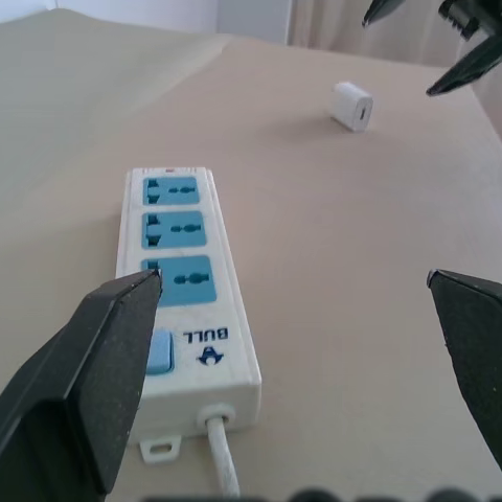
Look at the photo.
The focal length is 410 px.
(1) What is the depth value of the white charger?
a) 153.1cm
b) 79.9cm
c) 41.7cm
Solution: c
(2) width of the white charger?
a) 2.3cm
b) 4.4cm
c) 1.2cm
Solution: b
